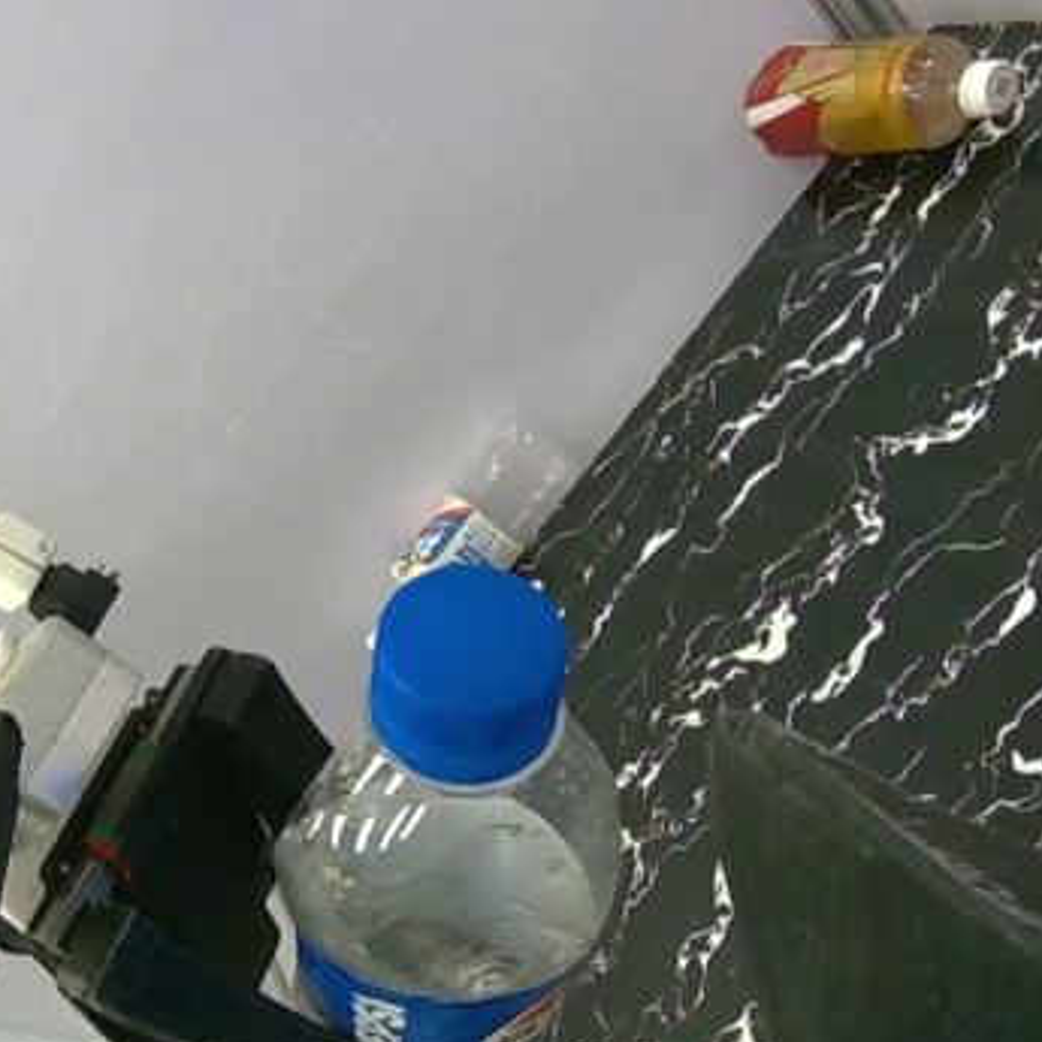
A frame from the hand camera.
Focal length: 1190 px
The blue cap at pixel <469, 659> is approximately 2.8 centimeters in width.
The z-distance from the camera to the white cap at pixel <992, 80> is 67.8 centimeters.
